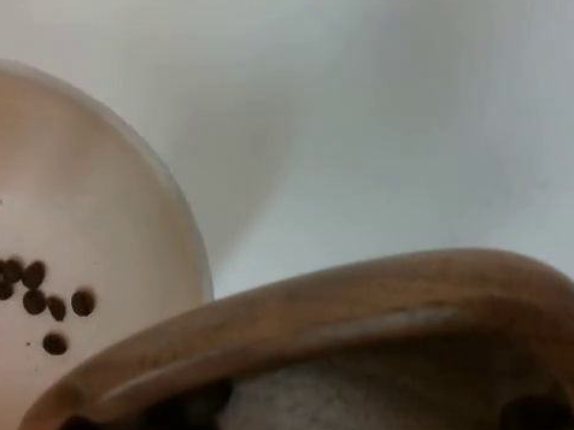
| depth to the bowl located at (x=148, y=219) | 34 cm |
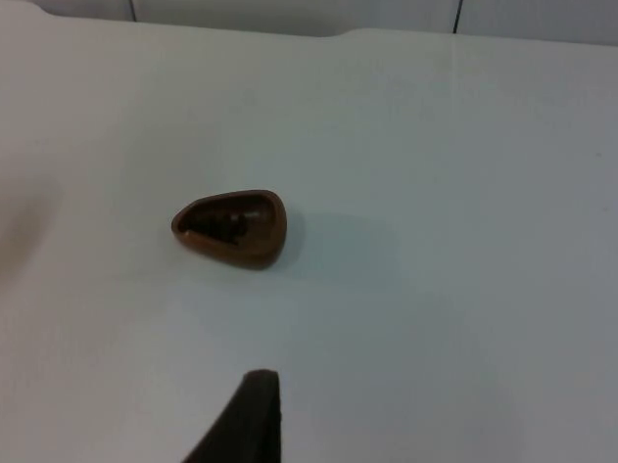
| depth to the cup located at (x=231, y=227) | 50 cm |
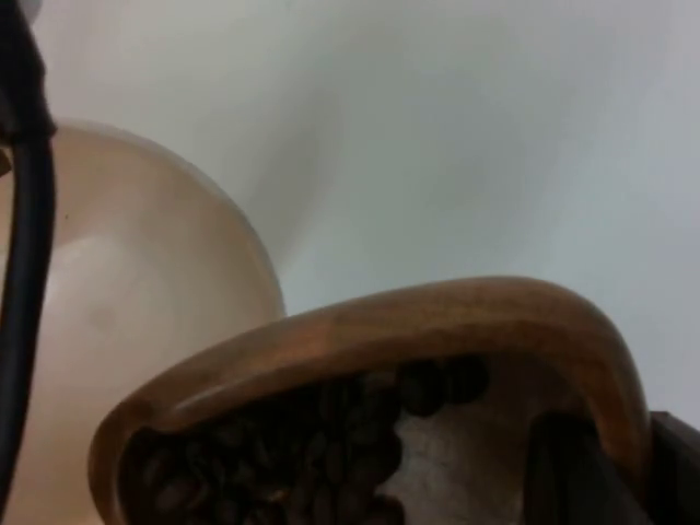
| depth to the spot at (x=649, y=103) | 39 cm |
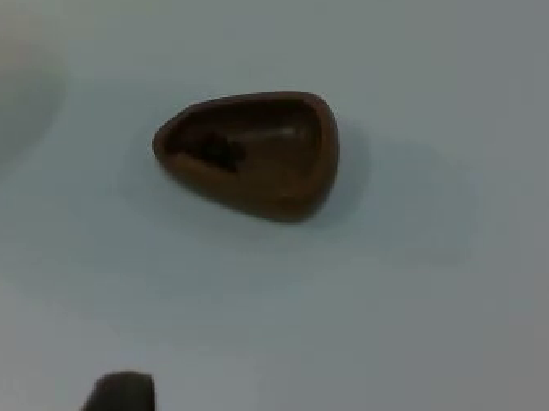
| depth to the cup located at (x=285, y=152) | 51 cm |
